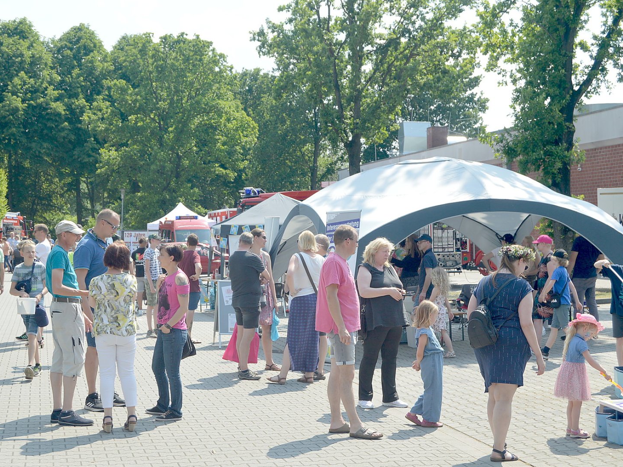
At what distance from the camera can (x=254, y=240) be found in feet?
30.7

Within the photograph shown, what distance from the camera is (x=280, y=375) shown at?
8974 millimetres

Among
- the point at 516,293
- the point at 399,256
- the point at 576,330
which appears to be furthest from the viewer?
the point at 399,256

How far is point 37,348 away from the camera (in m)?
9.43

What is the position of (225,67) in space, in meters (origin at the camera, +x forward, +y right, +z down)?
(51.33, -6.24, -12.09)

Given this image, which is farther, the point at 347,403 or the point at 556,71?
the point at 556,71

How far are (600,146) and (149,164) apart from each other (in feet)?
101

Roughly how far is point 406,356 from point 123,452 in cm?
594

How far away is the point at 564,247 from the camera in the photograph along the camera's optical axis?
1940 cm

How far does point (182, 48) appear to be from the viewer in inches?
1898

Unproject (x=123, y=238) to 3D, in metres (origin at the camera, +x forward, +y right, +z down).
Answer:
(35.52, -9.48, 0.23)

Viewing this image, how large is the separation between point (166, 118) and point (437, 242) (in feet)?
85.1

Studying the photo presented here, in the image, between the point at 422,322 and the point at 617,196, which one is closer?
the point at 422,322

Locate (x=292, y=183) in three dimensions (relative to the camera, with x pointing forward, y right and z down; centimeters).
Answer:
(5405, -147, -385)

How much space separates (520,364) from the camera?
18.1 ft

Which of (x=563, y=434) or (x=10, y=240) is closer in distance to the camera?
(x=563, y=434)

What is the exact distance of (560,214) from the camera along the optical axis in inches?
469

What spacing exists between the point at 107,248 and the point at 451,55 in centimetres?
2929

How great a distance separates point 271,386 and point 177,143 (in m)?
41.1

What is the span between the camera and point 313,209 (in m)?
12.4

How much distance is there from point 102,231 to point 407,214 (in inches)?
222

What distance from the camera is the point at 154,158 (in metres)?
47.1

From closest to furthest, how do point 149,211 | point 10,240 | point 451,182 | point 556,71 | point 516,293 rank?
point 516,293 < point 451,182 < point 556,71 < point 10,240 < point 149,211
